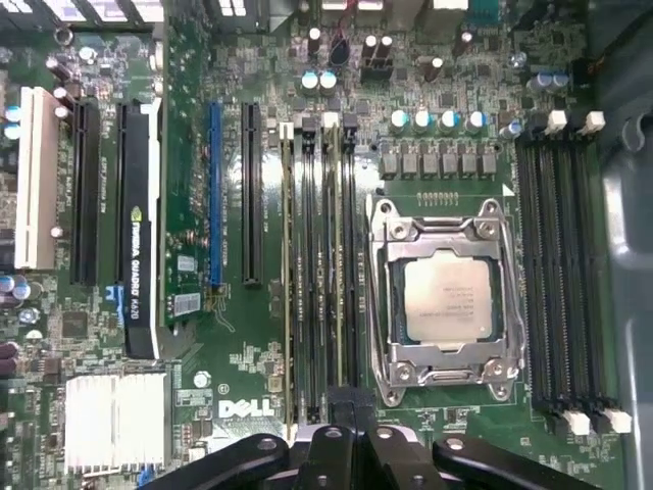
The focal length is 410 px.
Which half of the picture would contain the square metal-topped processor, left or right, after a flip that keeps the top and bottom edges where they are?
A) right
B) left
B)
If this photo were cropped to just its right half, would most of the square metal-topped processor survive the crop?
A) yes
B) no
A)
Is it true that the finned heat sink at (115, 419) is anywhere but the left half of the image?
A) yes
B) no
B)
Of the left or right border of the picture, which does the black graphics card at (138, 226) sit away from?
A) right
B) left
A)
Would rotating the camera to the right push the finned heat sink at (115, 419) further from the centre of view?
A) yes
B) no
A)
